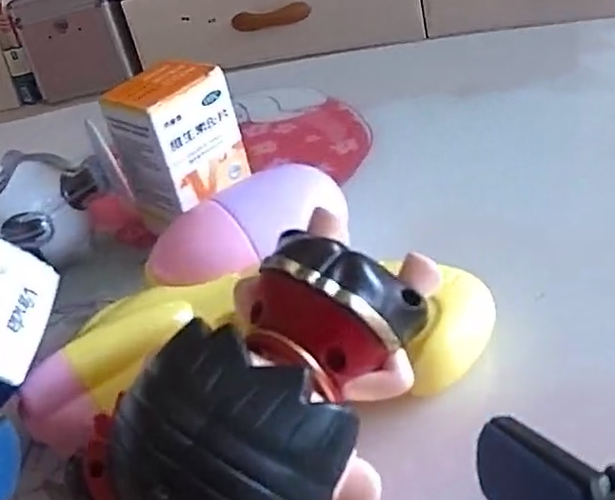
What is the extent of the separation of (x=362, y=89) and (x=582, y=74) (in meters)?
0.112

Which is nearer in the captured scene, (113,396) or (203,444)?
(203,444)

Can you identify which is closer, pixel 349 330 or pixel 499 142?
pixel 349 330

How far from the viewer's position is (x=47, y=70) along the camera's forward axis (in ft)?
4.193

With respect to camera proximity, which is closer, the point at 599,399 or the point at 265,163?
the point at 599,399

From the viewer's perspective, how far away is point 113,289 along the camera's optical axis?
260mm

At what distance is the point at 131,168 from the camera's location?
0.257 meters

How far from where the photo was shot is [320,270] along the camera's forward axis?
0.147m

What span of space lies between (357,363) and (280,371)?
1.9 cm

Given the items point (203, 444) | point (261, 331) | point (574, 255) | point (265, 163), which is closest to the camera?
point (203, 444)

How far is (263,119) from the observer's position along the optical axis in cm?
34.7

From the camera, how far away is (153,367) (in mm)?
144

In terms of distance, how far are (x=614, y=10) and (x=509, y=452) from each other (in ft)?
4.007

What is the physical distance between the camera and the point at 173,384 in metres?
0.137

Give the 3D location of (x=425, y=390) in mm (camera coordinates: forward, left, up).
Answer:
(182, -31, -37)

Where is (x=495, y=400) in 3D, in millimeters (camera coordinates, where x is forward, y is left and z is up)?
(184, -51, -40)

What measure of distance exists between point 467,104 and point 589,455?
0.640 feet

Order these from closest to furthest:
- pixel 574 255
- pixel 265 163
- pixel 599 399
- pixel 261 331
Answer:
pixel 261 331 < pixel 599 399 < pixel 574 255 < pixel 265 163

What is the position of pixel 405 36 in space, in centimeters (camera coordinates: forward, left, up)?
(120.0, -17.6, 37.5)

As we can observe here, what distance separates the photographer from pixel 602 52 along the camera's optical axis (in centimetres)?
33.3

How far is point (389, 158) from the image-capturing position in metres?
0.294

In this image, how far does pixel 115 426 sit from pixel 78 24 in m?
1.225

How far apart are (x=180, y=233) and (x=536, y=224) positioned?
0.122 meters
